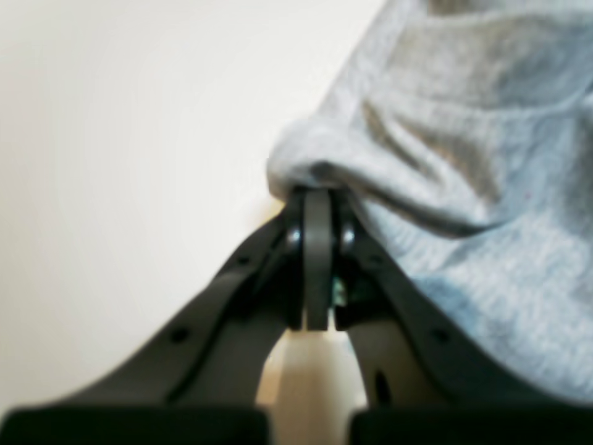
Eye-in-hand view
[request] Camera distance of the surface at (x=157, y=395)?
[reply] 5.1 cm
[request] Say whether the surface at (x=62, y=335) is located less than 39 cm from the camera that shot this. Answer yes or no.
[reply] yes
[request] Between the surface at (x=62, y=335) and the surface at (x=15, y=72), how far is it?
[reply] 15.7 cm
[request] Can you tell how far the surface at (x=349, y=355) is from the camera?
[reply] 14.1 cm
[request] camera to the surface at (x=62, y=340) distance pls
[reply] 21.2 cm
